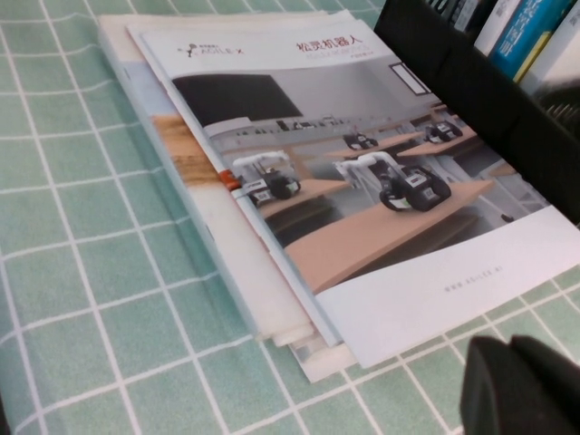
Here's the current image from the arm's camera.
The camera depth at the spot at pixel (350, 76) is 46.1 cm.
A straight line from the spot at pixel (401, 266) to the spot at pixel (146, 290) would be 15.1 cm long.
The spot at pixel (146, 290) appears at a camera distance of 31.4 cm.
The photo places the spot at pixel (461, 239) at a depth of 35.8 cm.
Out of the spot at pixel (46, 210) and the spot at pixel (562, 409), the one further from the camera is the spot at pixel (46, 210).
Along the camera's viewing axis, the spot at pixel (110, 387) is 27.5 cm out.
